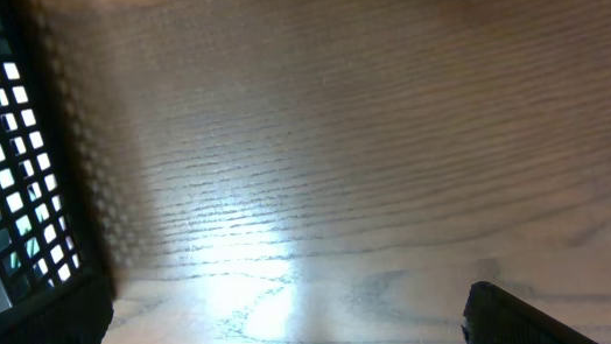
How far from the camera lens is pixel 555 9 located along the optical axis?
19.7 centimetres

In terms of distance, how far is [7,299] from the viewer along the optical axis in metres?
0.155

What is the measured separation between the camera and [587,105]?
0.693 ft

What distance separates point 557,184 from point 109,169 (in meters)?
0.267

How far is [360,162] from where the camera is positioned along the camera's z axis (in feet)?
0.731

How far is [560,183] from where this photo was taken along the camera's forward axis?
0.738 feet

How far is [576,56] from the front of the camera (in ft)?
0.669

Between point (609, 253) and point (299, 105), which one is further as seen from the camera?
point (609, 253)

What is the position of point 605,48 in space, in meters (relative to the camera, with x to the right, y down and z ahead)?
(0.155, -0.064, 0.203)

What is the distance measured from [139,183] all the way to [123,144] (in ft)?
0.086

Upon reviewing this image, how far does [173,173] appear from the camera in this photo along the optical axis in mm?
227

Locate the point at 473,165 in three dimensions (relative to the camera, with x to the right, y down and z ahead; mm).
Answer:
(96, -4, 222)

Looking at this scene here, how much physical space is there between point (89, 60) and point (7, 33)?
3.9 cm

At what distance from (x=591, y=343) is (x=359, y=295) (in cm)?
19.0

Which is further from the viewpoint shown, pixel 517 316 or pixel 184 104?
pixel 184 104

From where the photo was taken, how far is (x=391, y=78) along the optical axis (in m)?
0.208

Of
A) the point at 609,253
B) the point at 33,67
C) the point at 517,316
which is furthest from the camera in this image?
the point at 609,253

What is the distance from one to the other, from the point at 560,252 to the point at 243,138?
0.670ft

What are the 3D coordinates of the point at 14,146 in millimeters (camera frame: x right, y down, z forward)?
(-144, -13, 178)

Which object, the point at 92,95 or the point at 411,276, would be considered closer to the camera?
the point at 92,95

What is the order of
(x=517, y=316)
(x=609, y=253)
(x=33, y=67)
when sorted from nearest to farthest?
(x=517, y=316) → (x=33, y=67) → (x=609, y=253)

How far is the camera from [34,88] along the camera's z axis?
20.1 cm

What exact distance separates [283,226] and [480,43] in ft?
0.493
